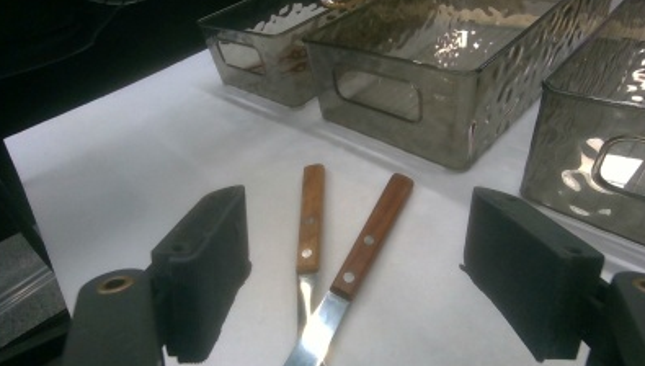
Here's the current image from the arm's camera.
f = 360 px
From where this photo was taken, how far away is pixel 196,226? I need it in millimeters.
77 millimeters
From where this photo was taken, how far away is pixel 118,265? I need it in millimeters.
247 millimeters
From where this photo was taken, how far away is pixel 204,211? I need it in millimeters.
84 millimeters
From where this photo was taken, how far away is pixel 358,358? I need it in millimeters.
170 millimeters
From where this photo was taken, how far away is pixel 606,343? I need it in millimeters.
62 millimeters
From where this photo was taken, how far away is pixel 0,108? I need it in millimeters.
651 millimeters
